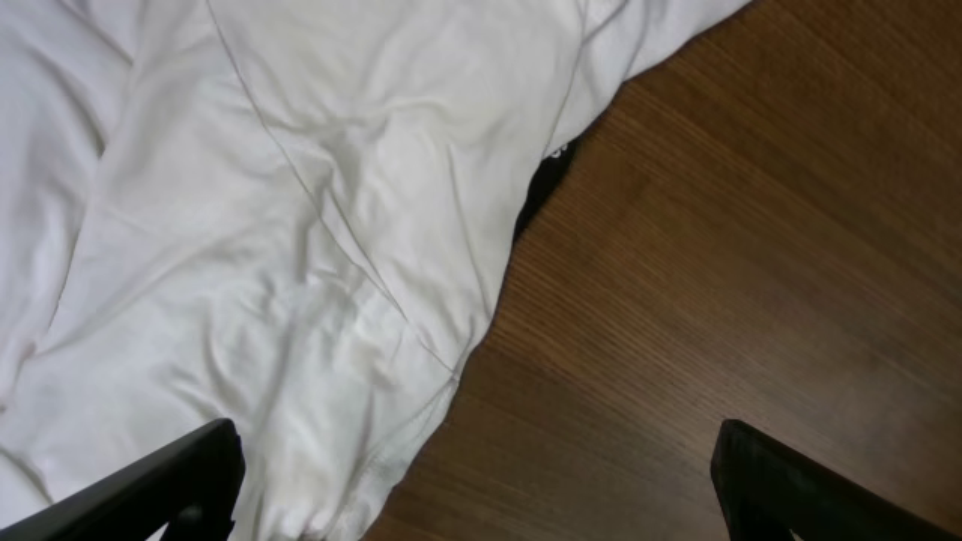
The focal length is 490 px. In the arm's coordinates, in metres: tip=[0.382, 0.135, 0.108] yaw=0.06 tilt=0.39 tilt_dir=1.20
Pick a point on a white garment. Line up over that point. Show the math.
White garment: at (272, 155)
Spot straight below the gripper: (434, 327)
Gap right in the picture ≈ -0.057 m
Gap up in the picture ≈ 0.065 m
Picture right, in the arm's axes = (cos(yaw), sin(yaw)) = (cos(0.06), sin(0.06)) = (0.998, 0.060)
Picture up, in the arm's axes = (-sin(yaw), cos(yaw)) = (-0.060, 0.998)
Move = gap right * picture right + gap up * picture up = -0.057 * (0.998, 0.060) + 0.065 * (-0.060, 0.998) = (-0.061, 0.061) m
Goal = tip + move = (0.382, 0.135) + (-0.061, 0.061) = (0.321, 0.196) m
Length of the move = sqrt((-0.061)^2 + 0.061^2) = 0.086 m
Already lined up (within 0.02 m)? 0.086 >= 0.02, so no
